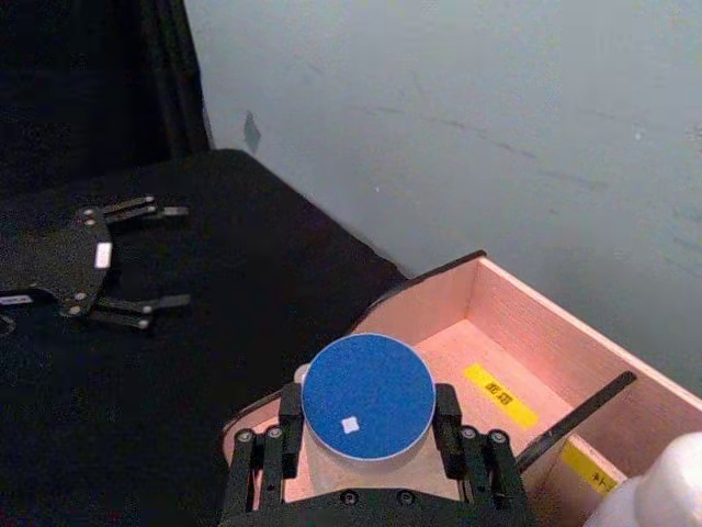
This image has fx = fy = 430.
Q: In this picture, how far from the camera is the point at [57, 254]? Measure in centimetres. Format: JSON
A: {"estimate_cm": 28.6}
Q: Can you tell how much farther the camera is from the point at [361, 94] than from the point at [608, 66]? Measure in centimetres. Format: JSON
A: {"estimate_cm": 19.9}
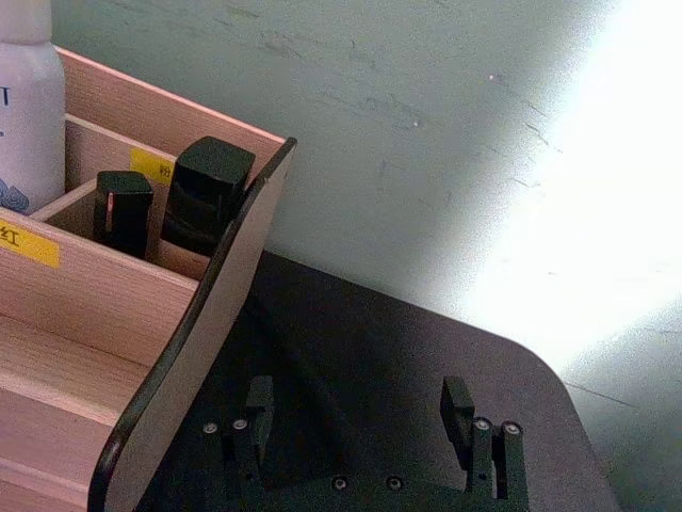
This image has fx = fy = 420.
Q: In this picture, how far from the camera is the point at [535, 187]? Measure in centimetres. Format: JSON
A: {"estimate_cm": 34.7}
Q: Can you tell how much farther the camera is from the point at [285, 150] than from the point at [98, 414]? Measure in centimetres. Format: JSON
A: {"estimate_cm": 9.6}
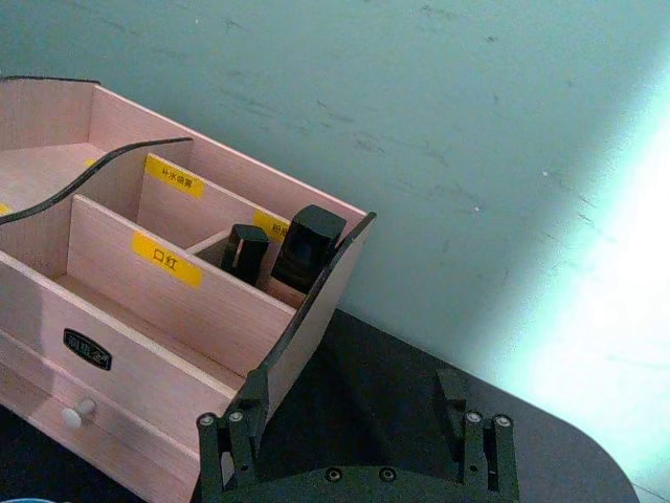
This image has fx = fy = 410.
Q: In this picture, how far from the camera is the point at [590, 428]? Measure in centimetres. Format: JSON
A: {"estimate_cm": 42.3}
Q: Can you tell how much farther the camera is from the point at [594, 398] than from the point at [395, 421]? Measure in centimetres. Format: JSON
A: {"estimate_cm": 8.0}
